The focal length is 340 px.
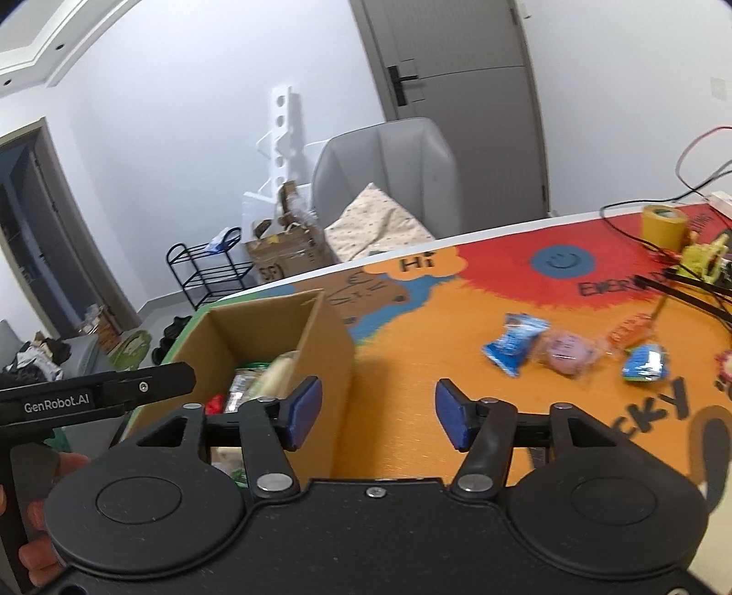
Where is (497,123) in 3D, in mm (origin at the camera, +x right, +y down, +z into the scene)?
(685, -1008, 1657)

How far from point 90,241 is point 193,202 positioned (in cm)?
106.9

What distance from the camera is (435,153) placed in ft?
3.10

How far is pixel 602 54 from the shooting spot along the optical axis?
30.25 inches

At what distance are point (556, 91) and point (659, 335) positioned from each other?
61.92 inches

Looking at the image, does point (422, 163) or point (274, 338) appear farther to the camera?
point (422, 163)

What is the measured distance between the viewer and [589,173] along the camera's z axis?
1242mm

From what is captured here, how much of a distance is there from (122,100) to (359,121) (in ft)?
5.62

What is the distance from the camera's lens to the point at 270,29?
138.9cm

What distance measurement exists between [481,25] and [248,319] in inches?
75.93

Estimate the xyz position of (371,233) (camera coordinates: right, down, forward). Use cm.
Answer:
(-1.4, -21.2, 105.0)

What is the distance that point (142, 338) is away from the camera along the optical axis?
7.399 feet

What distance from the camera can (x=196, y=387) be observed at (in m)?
0.32

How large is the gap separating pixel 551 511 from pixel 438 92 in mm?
1966

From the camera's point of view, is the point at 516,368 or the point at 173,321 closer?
the point at 516,368

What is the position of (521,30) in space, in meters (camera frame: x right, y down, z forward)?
(0.795, -1.482, 1.293)

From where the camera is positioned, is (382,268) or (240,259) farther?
(240,259)

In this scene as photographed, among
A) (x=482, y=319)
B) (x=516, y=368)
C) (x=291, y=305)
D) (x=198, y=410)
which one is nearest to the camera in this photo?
(x=198, y=410)

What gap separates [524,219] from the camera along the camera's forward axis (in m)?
1.98

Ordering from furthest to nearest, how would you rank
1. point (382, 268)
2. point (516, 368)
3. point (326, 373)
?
point (382, 268) > point (516, 368) > point (326, 373)

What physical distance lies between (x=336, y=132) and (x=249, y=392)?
180.1 cm

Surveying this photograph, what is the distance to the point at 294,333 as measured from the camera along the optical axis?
35.3 centimetres

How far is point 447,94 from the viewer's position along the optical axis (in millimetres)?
1591
